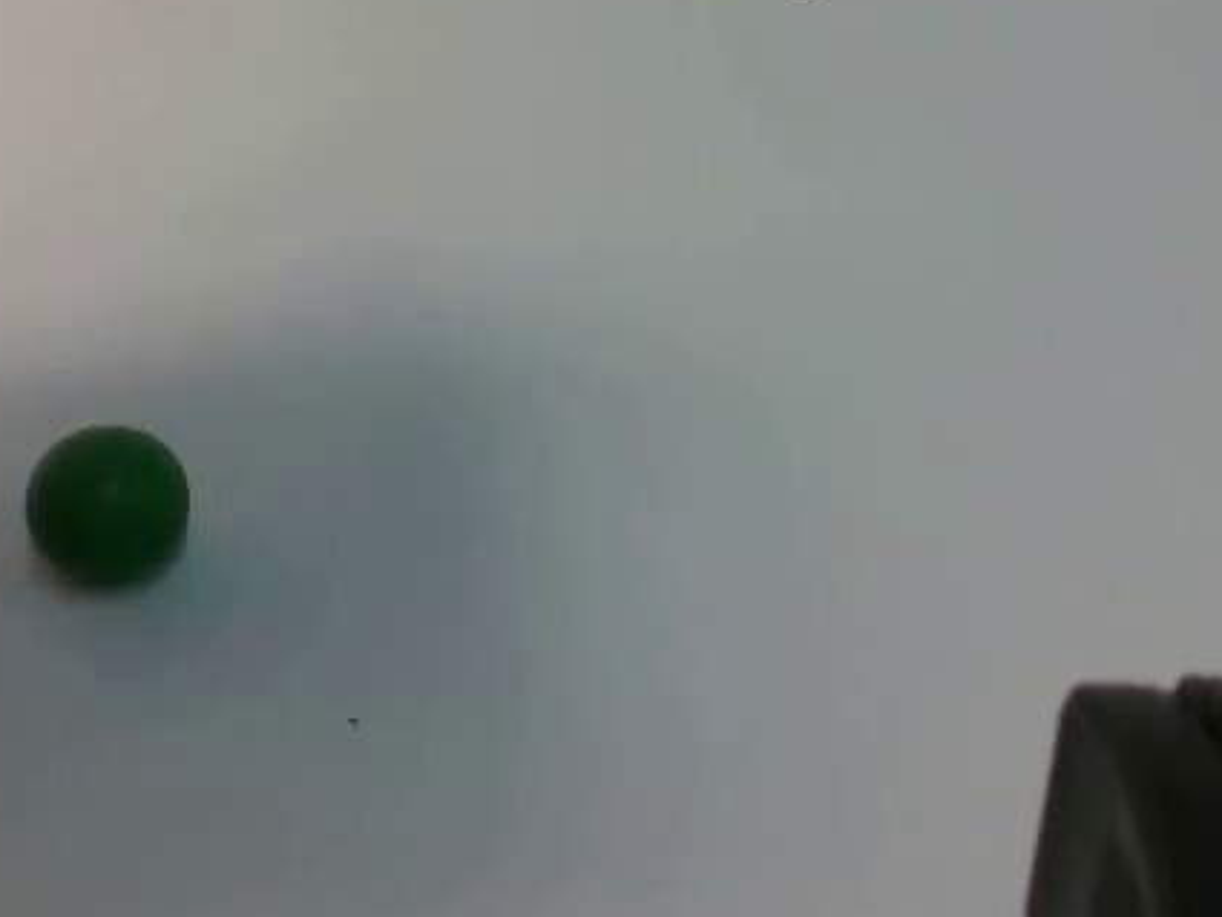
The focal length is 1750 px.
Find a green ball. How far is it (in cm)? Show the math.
Position in the image: (110, 490)
Edges: (27, 505), (188, 505)
Size in pixels = 188 - 27 = 161 px
Physical size ≈ 4.2 cm
Depth = focal length · physical size / size in pixels = 1750 · 4.2 / 161 = 45.7 cm
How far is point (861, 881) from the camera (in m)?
0.416
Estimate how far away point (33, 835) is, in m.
0.430
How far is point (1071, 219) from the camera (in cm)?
58.2
